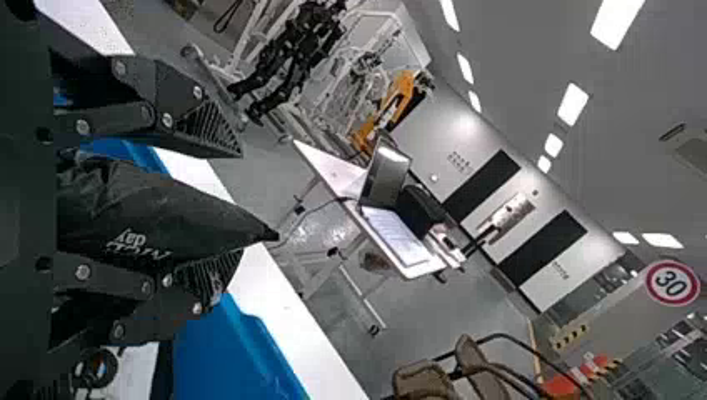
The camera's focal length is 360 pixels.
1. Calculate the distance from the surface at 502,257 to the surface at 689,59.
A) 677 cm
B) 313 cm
A)
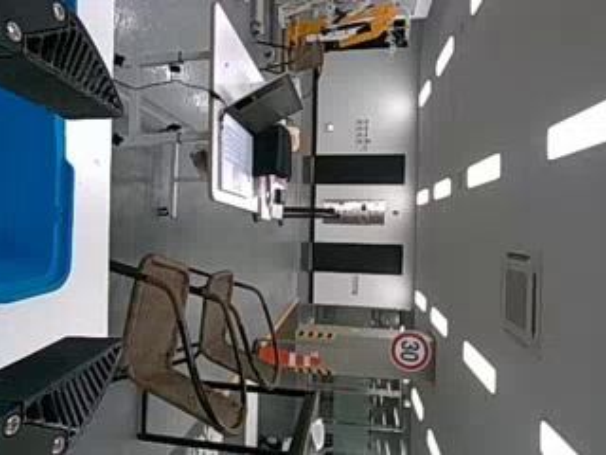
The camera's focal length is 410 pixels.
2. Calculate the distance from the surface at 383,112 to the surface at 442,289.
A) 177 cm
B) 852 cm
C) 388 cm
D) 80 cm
C)
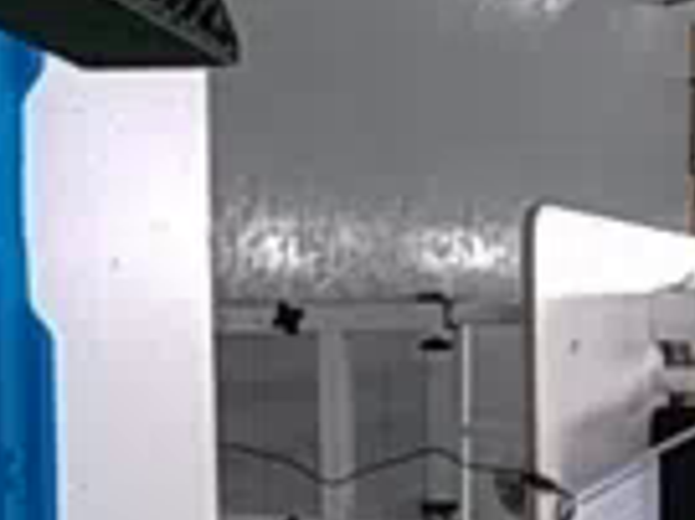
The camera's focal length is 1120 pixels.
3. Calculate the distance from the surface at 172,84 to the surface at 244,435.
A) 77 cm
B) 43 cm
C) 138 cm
C)
